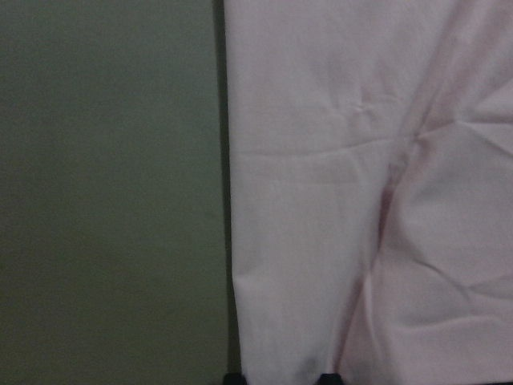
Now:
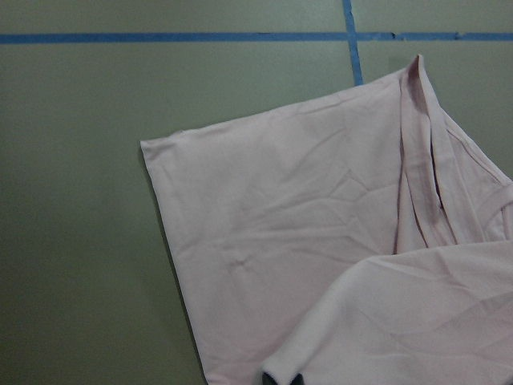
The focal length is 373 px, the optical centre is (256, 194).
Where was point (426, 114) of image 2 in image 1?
out of view
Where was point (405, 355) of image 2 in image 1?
out of view
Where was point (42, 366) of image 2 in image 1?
out of view
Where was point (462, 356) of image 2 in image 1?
out of view
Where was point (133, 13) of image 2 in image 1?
out of view
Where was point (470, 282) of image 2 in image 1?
out of view
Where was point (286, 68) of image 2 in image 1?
out of view
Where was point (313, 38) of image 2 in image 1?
out of view
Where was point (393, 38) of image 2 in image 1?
out of view
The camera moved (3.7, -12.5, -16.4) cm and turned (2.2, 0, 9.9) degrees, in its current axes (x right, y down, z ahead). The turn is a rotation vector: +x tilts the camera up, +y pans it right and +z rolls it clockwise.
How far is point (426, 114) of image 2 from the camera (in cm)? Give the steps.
Same point in image 1: out of view, so can't triangulate
Estimated depth ~ 39.6 cm
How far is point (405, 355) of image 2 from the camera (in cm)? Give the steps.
Same point in image 1: out of view, so can't triangulate
Estimated depth ~ 34.3 cm
